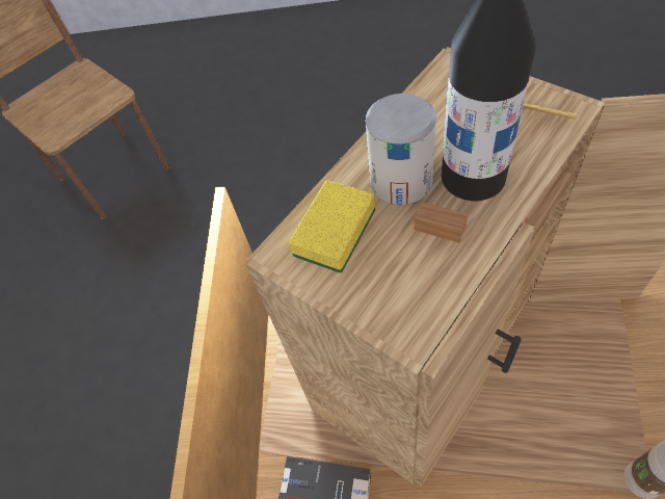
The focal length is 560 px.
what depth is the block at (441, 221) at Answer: about 612 millimeters
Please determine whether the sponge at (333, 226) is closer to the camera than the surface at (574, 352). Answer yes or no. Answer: yes
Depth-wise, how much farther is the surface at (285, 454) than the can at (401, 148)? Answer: about 465 millimeters
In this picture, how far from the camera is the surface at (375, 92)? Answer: about 2854 millimeters
